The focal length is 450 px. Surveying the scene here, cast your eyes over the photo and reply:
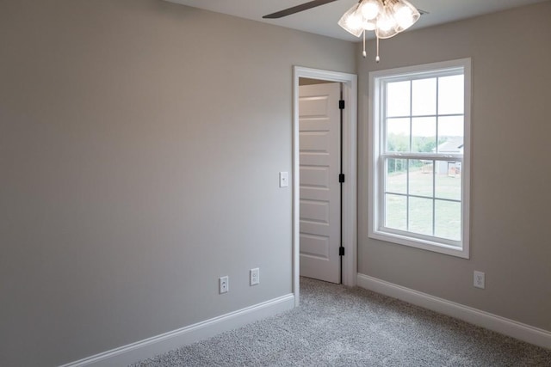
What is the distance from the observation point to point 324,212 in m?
4.50

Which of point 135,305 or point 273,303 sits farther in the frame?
point 273,303

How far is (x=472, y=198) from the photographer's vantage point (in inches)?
137

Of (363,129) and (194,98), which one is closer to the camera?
(194,98)

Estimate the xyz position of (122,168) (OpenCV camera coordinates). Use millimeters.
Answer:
(-958, -92, 2846)

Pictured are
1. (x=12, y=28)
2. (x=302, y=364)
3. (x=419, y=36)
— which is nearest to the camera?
(x=12, y=28)

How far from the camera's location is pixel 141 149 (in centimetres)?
292

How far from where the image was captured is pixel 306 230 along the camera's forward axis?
464 centimetres

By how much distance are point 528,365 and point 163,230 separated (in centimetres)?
251

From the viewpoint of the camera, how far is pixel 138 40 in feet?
9.41

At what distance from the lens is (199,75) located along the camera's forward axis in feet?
10.4

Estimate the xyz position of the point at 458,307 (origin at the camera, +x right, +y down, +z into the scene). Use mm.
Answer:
(1458, 988, 3617)

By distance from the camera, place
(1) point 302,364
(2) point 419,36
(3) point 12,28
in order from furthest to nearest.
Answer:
(2) point 419,36, (1) point 302,364, (3) point 12,28

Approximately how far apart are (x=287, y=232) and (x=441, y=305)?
4.59 ft

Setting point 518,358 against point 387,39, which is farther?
point 387,39

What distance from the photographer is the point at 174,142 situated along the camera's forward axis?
3.07 m

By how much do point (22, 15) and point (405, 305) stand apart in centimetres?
348

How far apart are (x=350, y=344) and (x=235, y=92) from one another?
78.9 inches

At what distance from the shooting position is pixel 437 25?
359 centimetres

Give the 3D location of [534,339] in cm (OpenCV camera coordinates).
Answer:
(181, 109, 317)

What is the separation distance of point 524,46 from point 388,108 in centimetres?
124

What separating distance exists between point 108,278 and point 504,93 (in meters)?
2.98

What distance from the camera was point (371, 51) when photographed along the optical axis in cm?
411
